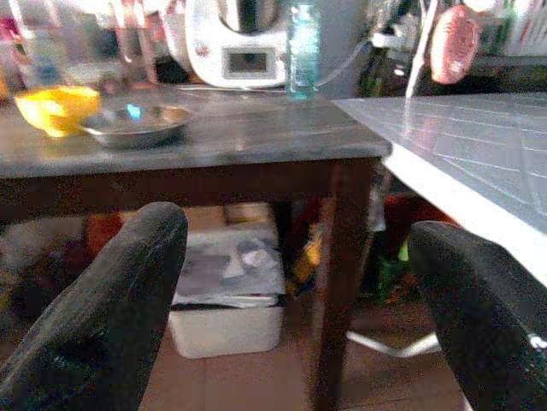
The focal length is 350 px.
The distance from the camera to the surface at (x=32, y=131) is 57 cm.
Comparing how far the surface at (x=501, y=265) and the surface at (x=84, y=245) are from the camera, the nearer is the surface at (x=501, y=265).
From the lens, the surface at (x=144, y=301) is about 7 cm away.
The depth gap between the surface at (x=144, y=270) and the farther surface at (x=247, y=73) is 74 cm.
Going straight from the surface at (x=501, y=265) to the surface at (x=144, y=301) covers 7 cm.
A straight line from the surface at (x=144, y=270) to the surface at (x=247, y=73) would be 81 cm long.
